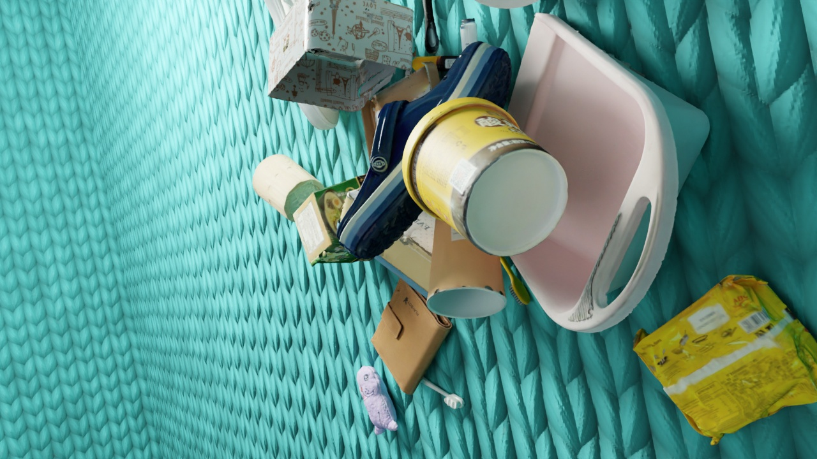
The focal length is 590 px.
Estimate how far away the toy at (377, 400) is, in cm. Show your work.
Edges: (365, 365), (389, 430)
True span across the line of sight ≈ 10.7 cm
Apparent span = sqrt((389 - 365)^2 + (430 - 365)^2) = 69 px
Distance = focal length * true span / apparent span = 590 * 10.7 / 69 = 91.5 cm
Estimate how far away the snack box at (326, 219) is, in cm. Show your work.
Edges: (350, 179), (350, 262)
True span across the line of sight ≈ 11.9 cm
Apparent span = 262 - 179 = 83 px
Distance = focal length * true span / apparent span = 590 * 11.9 / 83 = 84.6 cm
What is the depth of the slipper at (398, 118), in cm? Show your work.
Edges: (494, 46), (341, 243)
True span across the line of sight ≈ 25.8 cm
Apparent span = sqrt((494 - 341)^2 + (243 - 46)^2) = 249 px
Distance = focal length * true span / apparent span = 590 * 25.8 / 249 = 61.1 cm
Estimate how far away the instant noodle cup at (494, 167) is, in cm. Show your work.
Edges: (415, 125), (557, 223)
True span across the line of sight ≈ 14.9 cm
Apparent span = sqrt((557 - 415)^2 + (223 - 125)^2) = 173 px
Distance = focal length * true span / apparent span = 590 * 14.9 / 173 = 50.8 cm
